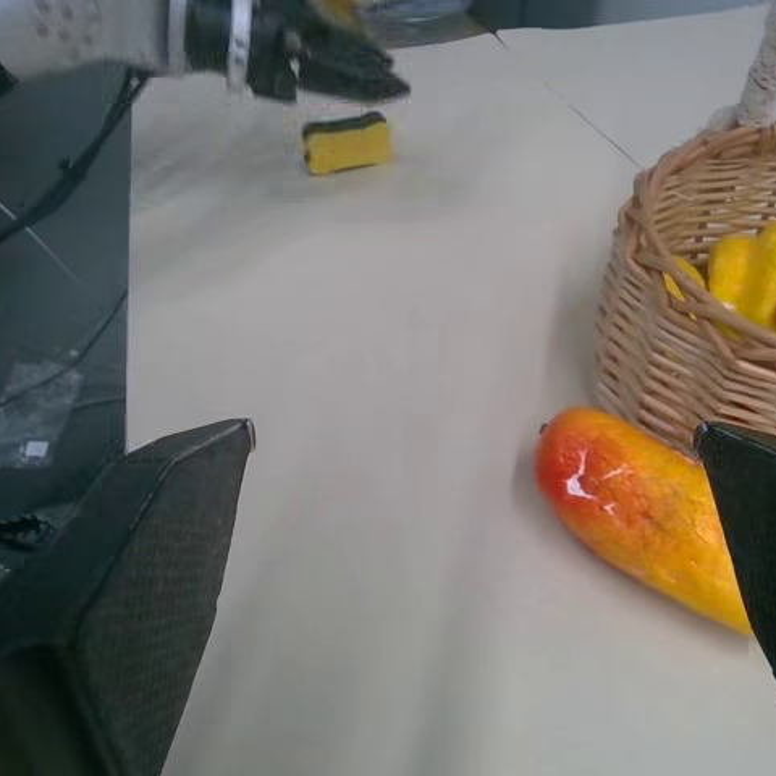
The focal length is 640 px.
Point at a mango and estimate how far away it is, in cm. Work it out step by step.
Location: (637, 501)
Endpoints: (623, 571), (688, 458)
Size in pixels = √((688 − 623)² + (571 − 458)²) = 130 px
Actual size ≈ 5.1 cm
Distance = focal length × actual size ÷ size in pixels = 640 × 5.1 ÷ 130 = 25.1 cm
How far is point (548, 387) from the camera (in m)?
0.342
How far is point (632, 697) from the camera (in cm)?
23.4
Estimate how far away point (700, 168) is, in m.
0.335
